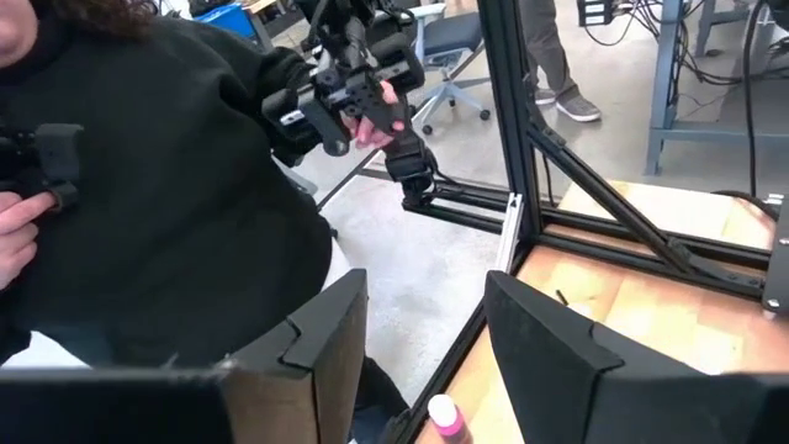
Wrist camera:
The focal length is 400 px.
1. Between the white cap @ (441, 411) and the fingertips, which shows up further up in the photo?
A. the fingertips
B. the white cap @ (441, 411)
A. the fingertips
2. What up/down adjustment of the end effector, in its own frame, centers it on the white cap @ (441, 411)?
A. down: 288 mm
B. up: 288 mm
A. down: 288 mm
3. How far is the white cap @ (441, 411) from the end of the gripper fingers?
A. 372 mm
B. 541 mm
A. 372 mm
